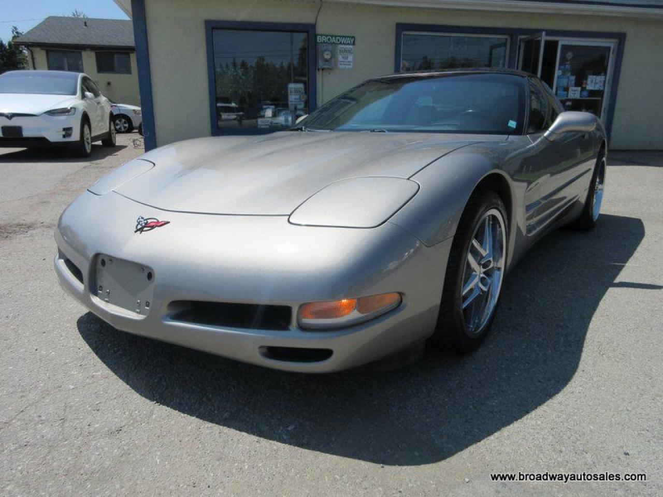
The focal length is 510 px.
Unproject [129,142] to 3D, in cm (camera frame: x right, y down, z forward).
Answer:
(-521, -274, 1319)

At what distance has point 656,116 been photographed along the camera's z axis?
10.3 metres

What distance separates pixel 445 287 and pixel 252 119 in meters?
7.69

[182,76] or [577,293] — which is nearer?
[577,293]

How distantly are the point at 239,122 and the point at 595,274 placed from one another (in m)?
6.92

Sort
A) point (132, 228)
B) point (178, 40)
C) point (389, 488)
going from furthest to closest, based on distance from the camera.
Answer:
1. point (178, 40)
2. point (132, 228)
3. point (389, 488)

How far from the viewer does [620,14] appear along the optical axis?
9539mm

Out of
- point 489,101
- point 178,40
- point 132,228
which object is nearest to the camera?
point 132,228

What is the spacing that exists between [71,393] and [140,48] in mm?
7294

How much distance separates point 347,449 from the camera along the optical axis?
5.51 feet

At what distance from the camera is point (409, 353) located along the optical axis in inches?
77.3

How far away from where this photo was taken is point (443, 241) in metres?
1.86

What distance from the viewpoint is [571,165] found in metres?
3.39

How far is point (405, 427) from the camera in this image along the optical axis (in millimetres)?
1790

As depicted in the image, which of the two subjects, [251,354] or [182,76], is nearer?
[251,354]

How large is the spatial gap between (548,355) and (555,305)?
63 cm

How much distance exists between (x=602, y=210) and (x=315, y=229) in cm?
454

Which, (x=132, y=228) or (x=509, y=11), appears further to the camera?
(x=509, y=11)

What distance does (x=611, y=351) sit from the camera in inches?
91.7

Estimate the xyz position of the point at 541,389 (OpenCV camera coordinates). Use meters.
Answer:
(0.83, 0.56, 2.02)

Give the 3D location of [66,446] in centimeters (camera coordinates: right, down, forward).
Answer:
(-87, 65, 169)

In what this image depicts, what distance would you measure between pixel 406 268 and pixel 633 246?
3.06 m

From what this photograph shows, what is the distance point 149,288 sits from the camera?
1.78 meters
